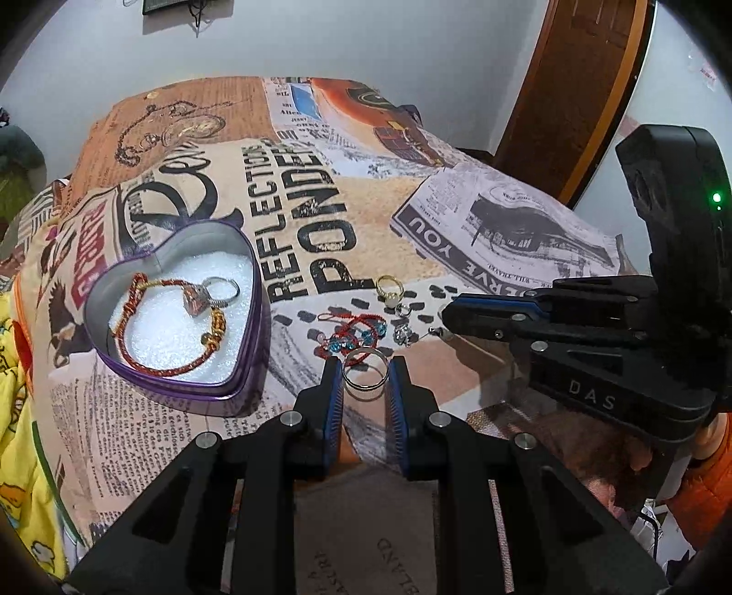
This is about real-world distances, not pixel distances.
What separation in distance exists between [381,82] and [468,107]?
712 mm

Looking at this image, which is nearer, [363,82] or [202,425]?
[202,425]

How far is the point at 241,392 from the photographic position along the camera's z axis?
103 mm

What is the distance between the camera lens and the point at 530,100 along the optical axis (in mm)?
1376

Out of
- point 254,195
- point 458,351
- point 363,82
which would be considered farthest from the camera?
point 363,82

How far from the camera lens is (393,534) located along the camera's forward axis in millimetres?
87

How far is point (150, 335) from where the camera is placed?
101mm

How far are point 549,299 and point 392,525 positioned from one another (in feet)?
0.46

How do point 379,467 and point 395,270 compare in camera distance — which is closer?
point 379,467

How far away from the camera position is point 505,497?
0.06 m

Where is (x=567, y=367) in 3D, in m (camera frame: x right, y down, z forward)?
(0.070, 0.025, 0.078)

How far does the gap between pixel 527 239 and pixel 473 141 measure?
2.03 metres

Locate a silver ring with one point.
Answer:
(365, 373)

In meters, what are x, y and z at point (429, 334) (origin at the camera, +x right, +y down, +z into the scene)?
(0.039, 0.024, 0.172)

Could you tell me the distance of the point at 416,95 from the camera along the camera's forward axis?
135.2cm

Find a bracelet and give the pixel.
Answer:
(151, 362)

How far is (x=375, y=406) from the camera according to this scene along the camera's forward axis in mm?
132

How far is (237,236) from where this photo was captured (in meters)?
0.14

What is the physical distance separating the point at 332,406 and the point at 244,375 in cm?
3.9
